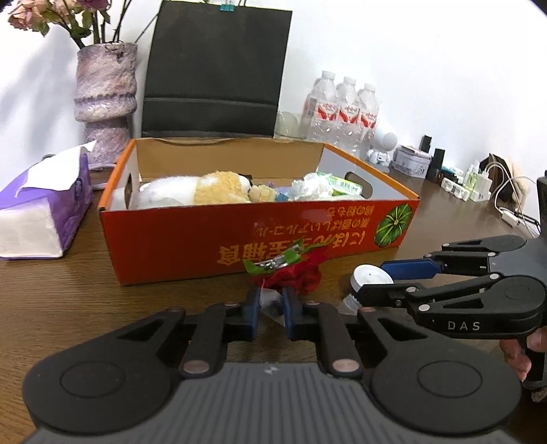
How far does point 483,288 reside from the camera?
0.120 metres

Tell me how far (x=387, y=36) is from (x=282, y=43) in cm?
38.2

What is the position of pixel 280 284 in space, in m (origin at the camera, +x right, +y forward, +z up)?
(0.006, 0.178, -0.038)

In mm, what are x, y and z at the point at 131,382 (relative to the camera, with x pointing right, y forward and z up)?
(-34, 46, -37)

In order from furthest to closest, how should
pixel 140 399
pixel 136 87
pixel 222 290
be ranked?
pixel 136 87, pixel 222 290, pixel 140 399

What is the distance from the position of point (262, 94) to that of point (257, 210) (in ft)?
1.102

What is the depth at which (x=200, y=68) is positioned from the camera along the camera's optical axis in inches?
14.92

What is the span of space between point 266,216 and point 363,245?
13.1 centimetres

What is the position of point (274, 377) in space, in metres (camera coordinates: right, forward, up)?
(0.001, 0.055, -0.036)

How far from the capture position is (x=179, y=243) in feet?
0.592

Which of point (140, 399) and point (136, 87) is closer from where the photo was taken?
point (140, 399)

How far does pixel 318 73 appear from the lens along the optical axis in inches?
21.10

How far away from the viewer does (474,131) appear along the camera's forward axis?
764 millimetres

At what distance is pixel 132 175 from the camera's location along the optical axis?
28.4cm

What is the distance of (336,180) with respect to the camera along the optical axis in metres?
0.329

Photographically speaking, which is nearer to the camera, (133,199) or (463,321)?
(463,321)

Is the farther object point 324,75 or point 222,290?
point 324,75

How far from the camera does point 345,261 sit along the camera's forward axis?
262 millimetres

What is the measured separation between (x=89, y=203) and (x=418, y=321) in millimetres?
374

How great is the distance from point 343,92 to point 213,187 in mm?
490

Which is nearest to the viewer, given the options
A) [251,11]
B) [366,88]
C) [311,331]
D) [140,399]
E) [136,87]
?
[140,399]

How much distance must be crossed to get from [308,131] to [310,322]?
0.544m

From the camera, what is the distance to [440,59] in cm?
56.4
